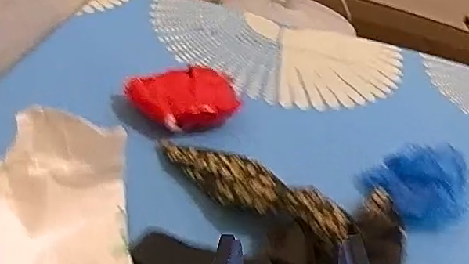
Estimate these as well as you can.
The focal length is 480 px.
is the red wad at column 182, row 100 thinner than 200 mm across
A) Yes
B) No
A)
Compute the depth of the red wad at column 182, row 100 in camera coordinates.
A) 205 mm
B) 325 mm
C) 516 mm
B)
